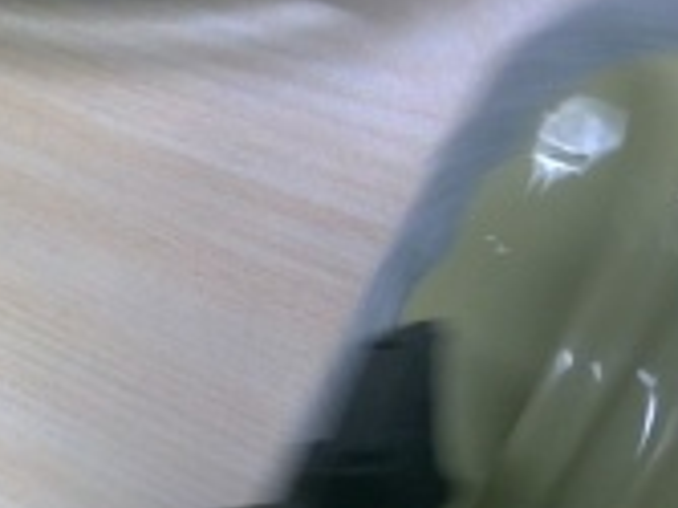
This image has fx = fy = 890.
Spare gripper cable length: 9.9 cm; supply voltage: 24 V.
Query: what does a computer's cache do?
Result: It keeps recently or often used data close at hand so it can be read faster.
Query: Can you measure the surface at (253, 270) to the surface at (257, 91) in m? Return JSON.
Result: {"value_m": 0.031}
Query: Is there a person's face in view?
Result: No, there's no face in view.
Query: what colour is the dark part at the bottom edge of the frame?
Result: It's black.
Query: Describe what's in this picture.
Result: A blurry close-up of a shiny olive-green item with a greyish edge on a pale wood-grain surface, with a dark gripper-like part at the bottom.
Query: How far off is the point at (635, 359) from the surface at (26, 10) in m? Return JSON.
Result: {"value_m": 0.134}
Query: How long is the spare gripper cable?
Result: 9.9 cm
